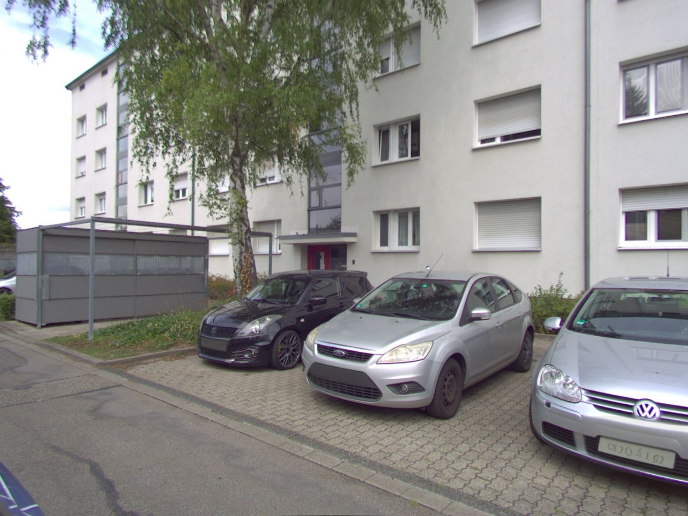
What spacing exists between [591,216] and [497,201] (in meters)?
2.33

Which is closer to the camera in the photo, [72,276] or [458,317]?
[458,317]

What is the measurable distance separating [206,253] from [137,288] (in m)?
2.31

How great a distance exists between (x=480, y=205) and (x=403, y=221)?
2.67 meters

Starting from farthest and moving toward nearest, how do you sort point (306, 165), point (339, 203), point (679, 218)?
point (339, 203), point (306, 165), point (679, 218)

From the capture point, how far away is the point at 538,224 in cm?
1108

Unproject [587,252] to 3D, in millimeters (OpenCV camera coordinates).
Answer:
(5668, -130, 10136)

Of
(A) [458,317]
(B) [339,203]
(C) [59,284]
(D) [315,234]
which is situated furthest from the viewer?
(B) [339,203]

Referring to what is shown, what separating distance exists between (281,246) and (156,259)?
5542 millimetres

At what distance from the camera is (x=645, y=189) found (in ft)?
31.7

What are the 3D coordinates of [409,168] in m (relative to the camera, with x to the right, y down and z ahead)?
(1.98, -2.65, 13.12)

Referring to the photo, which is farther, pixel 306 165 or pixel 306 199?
pixel 306 199

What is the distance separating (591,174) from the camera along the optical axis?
393 inches

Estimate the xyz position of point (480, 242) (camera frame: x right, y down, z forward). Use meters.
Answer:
(3.78, -0.42, 11.97)

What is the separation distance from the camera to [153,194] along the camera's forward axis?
2287cm

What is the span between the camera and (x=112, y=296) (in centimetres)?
1096

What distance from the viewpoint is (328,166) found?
50.2 feet

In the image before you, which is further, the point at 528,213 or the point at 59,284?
the point at 528,213

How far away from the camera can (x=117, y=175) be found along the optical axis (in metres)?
26.0

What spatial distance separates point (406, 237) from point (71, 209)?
90.0 feet

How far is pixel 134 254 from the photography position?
11.4 meters

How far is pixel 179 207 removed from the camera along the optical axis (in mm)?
21324

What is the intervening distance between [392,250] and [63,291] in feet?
29.8
